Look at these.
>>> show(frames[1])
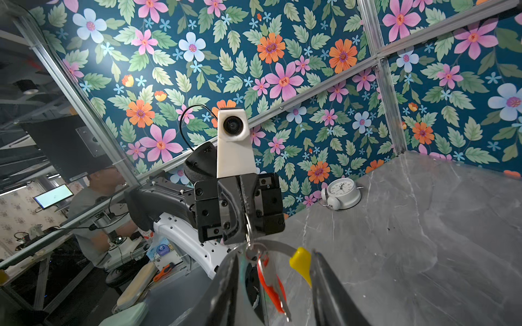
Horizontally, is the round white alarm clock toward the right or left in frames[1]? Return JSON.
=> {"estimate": "right"}
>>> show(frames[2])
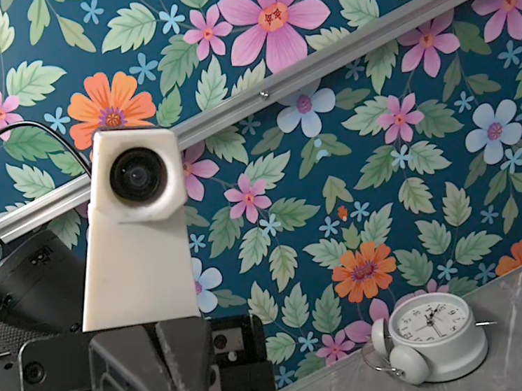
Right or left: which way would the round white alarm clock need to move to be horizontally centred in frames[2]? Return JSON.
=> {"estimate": "left"}
